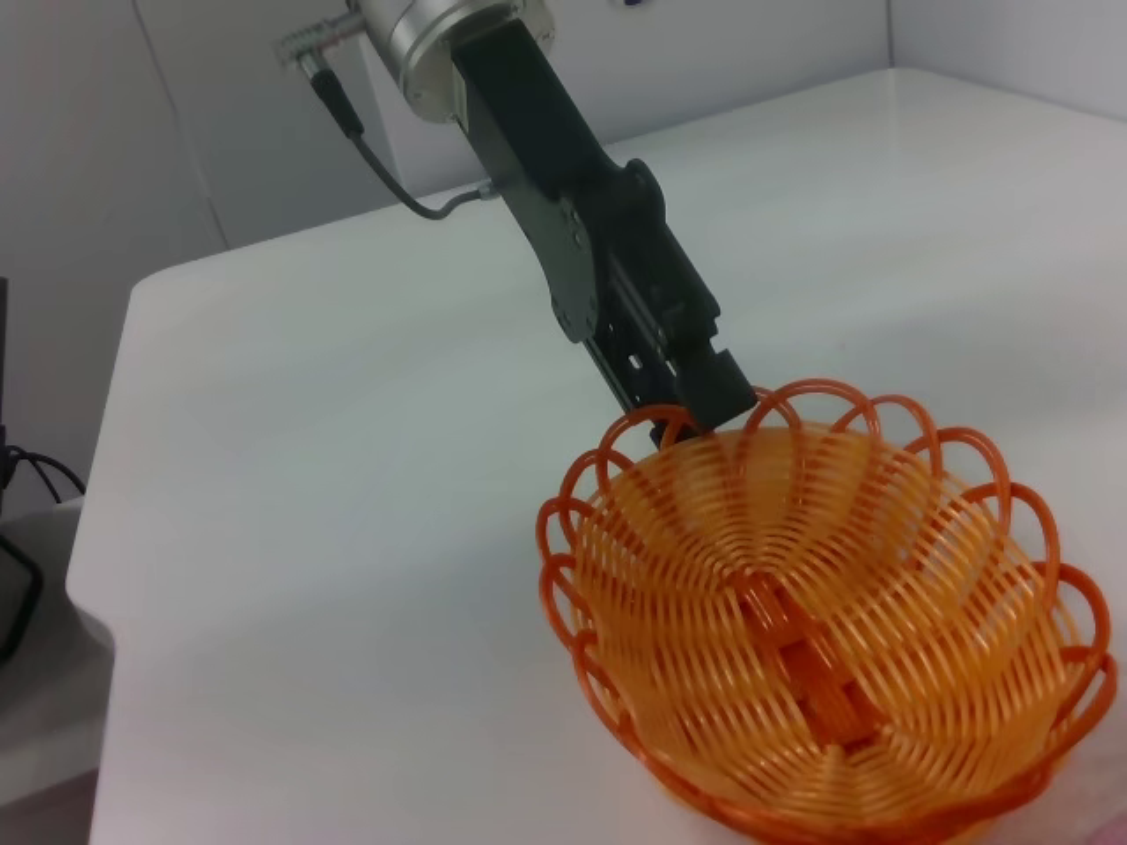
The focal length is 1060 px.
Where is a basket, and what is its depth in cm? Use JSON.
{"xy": [807, 624], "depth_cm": 30.3}
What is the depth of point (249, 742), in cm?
31.2
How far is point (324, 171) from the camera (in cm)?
107.5
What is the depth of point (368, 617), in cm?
35.2
